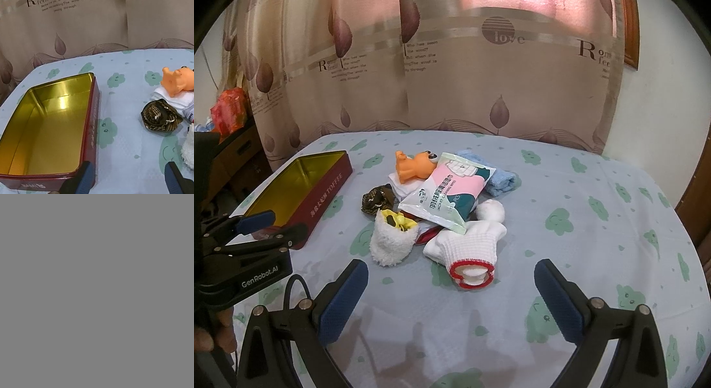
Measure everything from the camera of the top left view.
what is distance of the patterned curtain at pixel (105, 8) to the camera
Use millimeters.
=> About 444 millimeters.
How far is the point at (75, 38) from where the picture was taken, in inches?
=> About 21.3 inches.
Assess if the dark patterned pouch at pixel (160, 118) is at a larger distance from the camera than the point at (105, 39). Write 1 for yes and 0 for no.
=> 0
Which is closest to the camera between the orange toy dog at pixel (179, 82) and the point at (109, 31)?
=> The orange toy dog at pixel (179, 82).
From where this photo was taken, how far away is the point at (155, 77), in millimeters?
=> About 360 millimeters.
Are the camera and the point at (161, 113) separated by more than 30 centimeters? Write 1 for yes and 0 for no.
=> 0
